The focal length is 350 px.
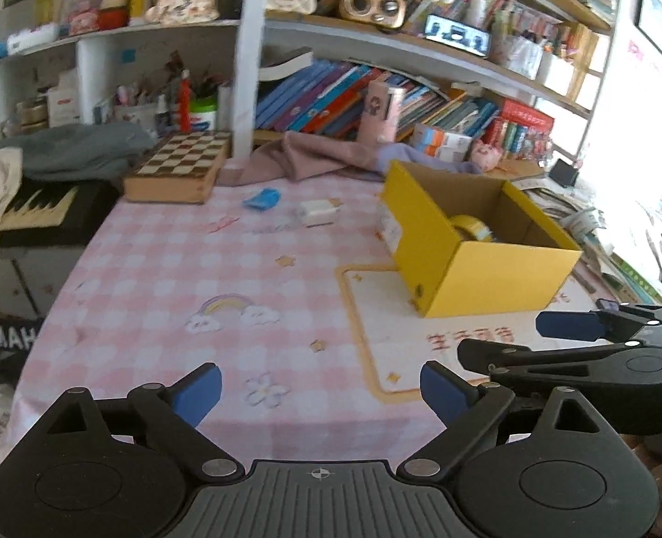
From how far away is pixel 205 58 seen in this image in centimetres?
77.9

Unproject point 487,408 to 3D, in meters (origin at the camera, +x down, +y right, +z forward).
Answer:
(0.036, 0.041, 0.079)

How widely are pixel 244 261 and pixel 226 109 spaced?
459 mm

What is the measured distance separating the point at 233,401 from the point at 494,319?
34.7 centimetres

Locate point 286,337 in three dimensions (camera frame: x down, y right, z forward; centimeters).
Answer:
(7.1, -4.6, 35.7)

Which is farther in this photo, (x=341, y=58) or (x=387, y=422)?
(x=341, y=58)

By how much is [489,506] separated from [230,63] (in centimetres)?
100.4

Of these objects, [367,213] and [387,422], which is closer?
[387,422]

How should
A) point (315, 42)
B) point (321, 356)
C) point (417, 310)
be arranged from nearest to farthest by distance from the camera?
1. point (321, 356)
2. point (417, 310)
3. point (315, 42)

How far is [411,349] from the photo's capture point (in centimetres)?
37.1

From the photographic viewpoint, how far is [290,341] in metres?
0.354

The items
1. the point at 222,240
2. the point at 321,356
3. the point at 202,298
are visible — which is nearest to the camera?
the point at 321,356

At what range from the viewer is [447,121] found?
809mm

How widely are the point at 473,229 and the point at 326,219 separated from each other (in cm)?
22.3

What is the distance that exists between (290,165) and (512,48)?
60.2cm

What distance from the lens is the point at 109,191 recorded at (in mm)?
509

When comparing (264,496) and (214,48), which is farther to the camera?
(214,48)

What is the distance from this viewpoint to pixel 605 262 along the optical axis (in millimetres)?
582

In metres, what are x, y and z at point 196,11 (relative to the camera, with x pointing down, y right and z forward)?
(-0.508, -0.258, 0.502)

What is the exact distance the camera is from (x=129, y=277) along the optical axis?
0.381 metres

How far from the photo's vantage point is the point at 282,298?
0.400 meters

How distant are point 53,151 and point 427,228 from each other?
0.698 meters

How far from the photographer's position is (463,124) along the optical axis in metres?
0.822
